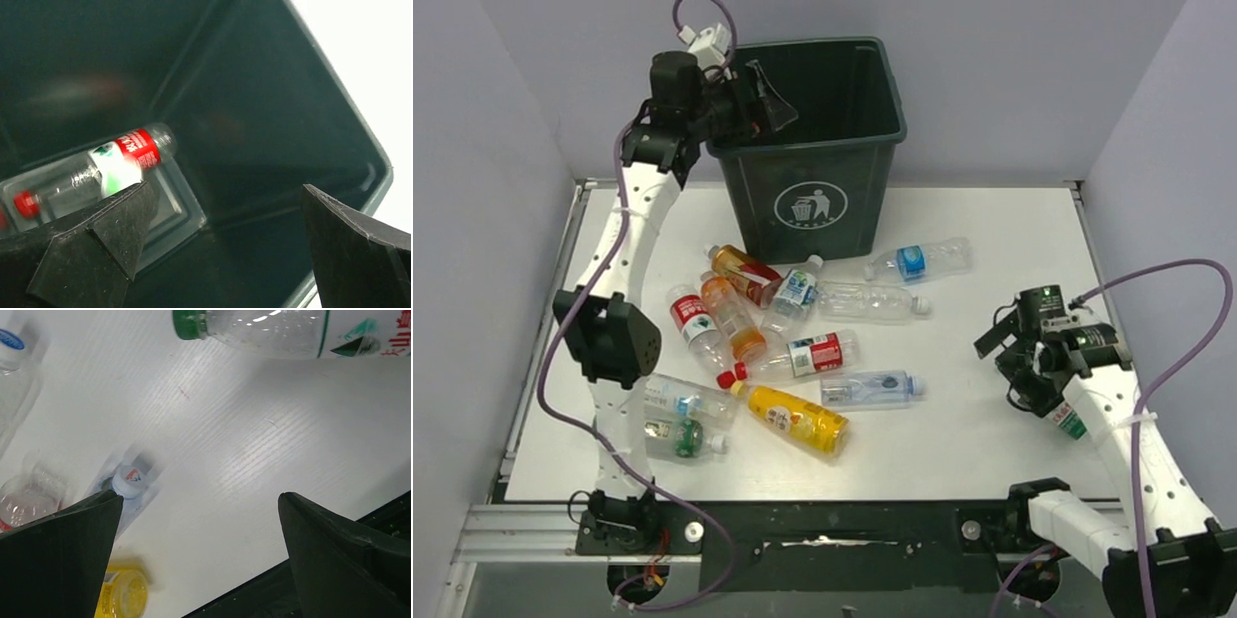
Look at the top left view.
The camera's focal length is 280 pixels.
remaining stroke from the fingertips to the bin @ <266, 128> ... 16.8 cm.
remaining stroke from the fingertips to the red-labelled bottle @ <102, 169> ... 16.2 cm.
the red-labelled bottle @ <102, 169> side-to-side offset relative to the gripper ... 19.2 cm left.
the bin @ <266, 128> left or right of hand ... Right.
